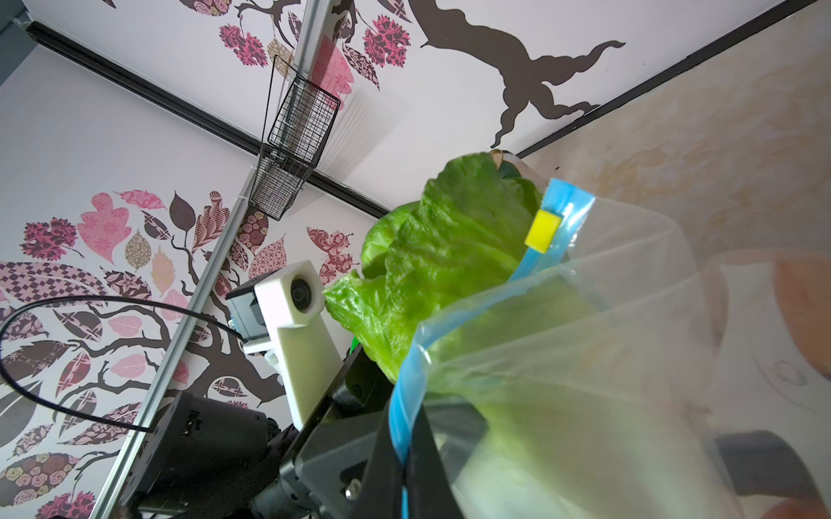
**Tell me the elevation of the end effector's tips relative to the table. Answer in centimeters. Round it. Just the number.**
29

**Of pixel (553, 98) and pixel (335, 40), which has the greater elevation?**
pixel (335, 40)

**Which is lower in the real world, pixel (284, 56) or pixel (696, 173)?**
pixel (696, 173)

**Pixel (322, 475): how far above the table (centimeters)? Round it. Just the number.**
29

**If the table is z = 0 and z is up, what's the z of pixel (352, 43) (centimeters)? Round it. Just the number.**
35

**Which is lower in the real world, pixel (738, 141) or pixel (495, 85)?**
pixel (738, 141)

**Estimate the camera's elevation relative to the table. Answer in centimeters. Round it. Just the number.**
35

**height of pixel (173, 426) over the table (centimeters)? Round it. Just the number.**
35

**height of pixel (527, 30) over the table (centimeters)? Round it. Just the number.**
14

